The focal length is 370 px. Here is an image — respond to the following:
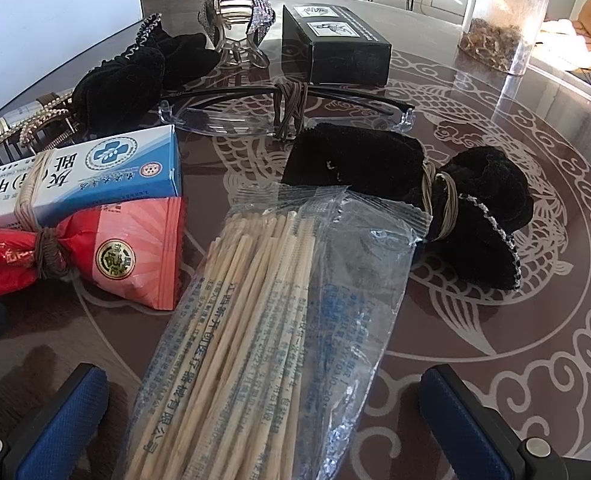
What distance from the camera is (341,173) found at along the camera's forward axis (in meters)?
0.13

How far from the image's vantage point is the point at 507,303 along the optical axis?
0.13 meters

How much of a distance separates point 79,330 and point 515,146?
27.2 cm

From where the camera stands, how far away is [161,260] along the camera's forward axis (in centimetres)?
12.3

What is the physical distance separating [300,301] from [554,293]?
12.6cm

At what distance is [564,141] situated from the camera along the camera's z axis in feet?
0.77

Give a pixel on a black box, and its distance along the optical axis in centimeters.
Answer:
[334,42], 21.0 centimeters

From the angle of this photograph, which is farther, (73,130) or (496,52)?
(496,52)

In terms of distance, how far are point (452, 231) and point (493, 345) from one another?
0.05 m

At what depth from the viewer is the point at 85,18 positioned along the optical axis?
0.857ft

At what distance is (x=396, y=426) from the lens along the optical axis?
0.10 meters

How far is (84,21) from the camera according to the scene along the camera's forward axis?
0.26 meters

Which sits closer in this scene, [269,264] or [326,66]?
[269,264]

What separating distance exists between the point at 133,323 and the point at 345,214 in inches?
3.35

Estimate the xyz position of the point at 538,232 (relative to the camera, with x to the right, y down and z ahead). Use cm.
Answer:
(12.6, -0.6, 16.1)

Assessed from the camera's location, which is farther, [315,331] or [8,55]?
[8,55]

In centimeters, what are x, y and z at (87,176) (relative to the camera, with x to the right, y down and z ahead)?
(-8.3, -2.7, 12.9)

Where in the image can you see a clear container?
(504, 17)

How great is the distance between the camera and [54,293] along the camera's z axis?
0.13 meters
